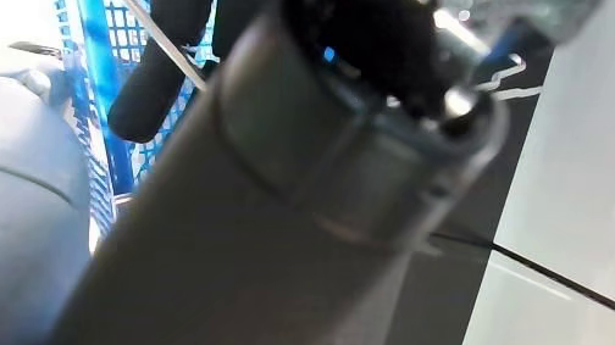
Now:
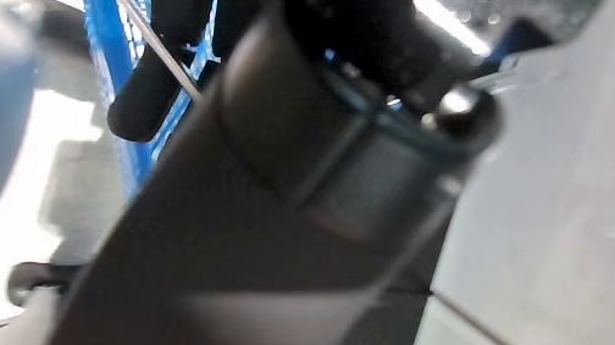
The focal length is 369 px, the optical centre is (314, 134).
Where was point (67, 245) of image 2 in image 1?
hidden
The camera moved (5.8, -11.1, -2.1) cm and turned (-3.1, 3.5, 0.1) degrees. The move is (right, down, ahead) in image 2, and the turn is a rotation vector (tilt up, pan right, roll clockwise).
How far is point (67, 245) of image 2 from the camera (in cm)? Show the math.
Same point in image 1: hidden, so can't triangulate
Estimated depth ≈ 53.1 cm
